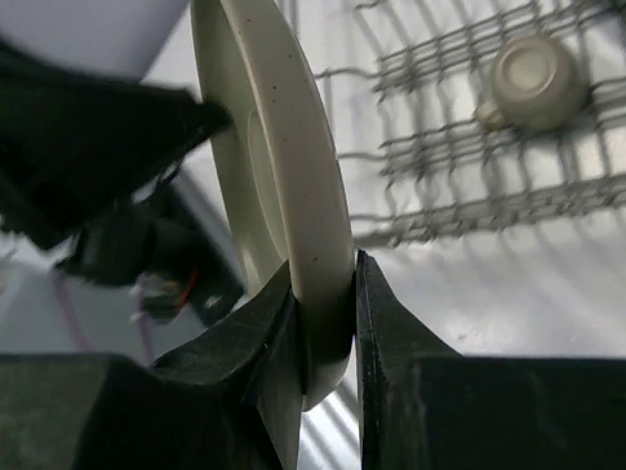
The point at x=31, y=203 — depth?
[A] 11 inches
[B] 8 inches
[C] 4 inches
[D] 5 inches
B
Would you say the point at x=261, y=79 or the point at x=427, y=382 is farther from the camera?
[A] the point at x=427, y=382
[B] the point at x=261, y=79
B
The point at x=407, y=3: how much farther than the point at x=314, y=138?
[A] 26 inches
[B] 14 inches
B
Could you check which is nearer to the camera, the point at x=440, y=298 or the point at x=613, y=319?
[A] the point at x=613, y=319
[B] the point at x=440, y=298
A
